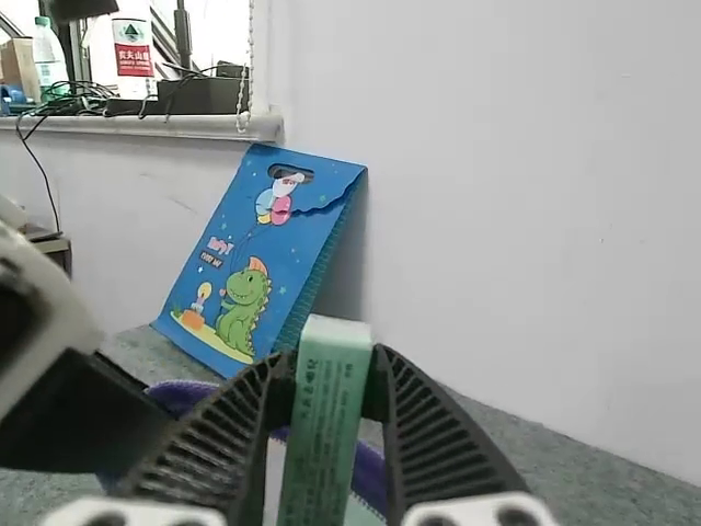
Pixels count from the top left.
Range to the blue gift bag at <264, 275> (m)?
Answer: Roughly 0.540 m.
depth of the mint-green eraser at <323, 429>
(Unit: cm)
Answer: It's about 11.6 cm away.
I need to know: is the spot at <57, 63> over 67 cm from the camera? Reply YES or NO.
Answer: YES.
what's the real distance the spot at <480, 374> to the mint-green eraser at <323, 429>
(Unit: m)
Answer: The distance is about 0.402 m.
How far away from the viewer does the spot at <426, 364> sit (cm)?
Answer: I'd estimate 52.8 cm.
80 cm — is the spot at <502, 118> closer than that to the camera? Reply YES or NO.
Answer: YES.
